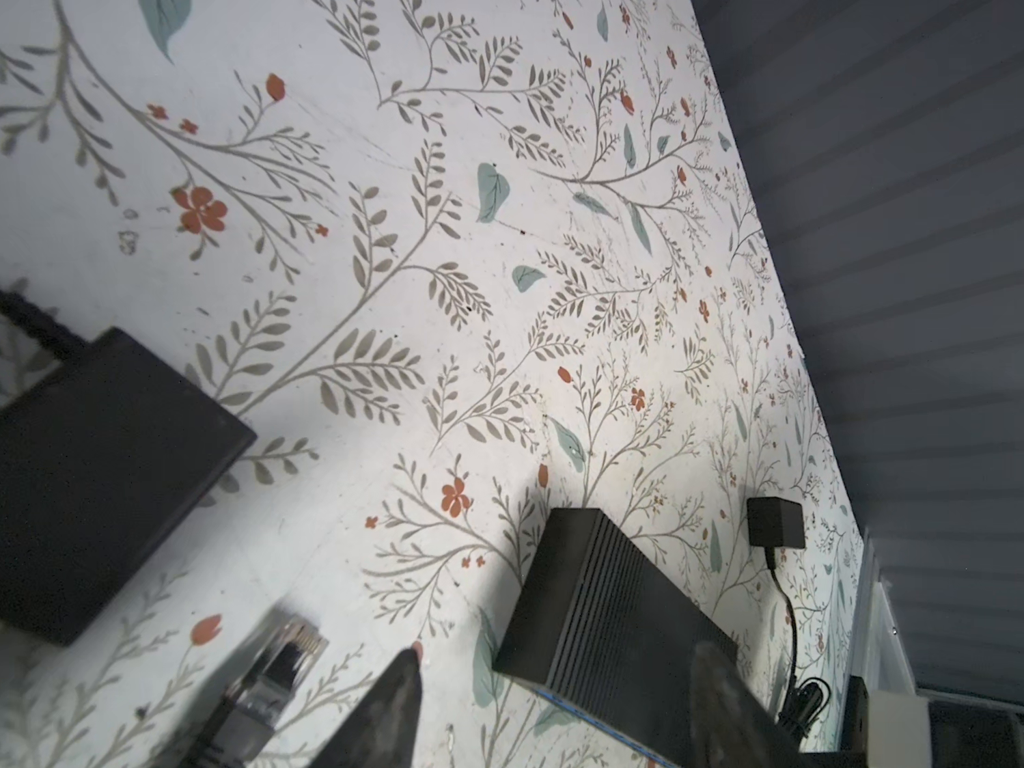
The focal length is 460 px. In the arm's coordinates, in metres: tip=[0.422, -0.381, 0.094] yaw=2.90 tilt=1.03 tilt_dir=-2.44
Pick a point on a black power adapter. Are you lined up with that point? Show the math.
Black power adapter: at (52, 499)
Where the gripper would land, going straight down: (380, 637)
Gap right in the image ≈ -0.079 m
Gap up in the image ≈ 0.032 m
Image right, in the arm's axes = (cos(yaw), sin(yaw)) = (cos(2.90), sin(2.90)) = (-0.971, 0.239)
Image up, in the arm's axes = (-sin(yaw), cos(yaw)) = (-0.239, -0.971)
Move = gap right · image right + gap up · image up = -0.079 · (-0.971, 0.239) + 0.032 · (-0.239, -0.971) = (0.069, -0.050) m
New position = tip + move = (0.422, -0.381) + (0.069, -0.050) = (0.491, -0.431) m
Length of the move = √(0.069² + (-0.050)²) = 0.085 m
Lined up (within 0.02 m)? 0.085 ≥ 0.02, so no
